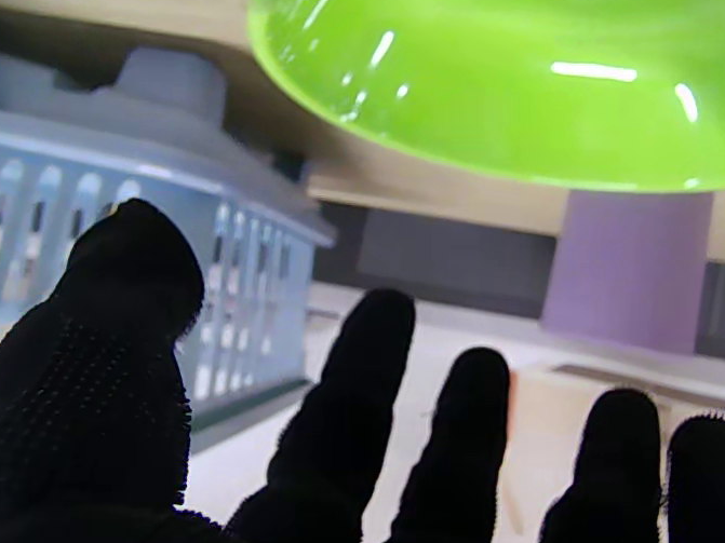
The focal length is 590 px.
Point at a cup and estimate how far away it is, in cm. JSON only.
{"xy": [630, 270], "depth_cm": 26.4}
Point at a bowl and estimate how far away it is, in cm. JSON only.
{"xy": [590, 64], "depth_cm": 19.3}
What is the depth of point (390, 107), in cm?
19.9
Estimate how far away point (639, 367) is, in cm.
59.2
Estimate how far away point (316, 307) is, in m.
0.704
